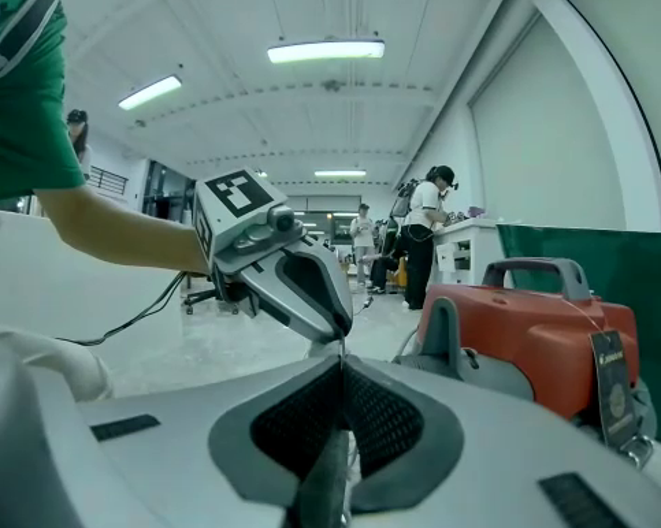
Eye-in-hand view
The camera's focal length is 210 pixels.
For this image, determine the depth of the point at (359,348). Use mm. around 1070 millimetres
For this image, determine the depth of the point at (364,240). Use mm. around 3885 millimetres
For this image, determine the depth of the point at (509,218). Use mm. around 1545 millimetres
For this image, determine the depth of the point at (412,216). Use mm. around 1741 millimetres
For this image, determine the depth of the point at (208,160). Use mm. around 4528 millimetres
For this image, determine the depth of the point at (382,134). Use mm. around 3465 millimetres
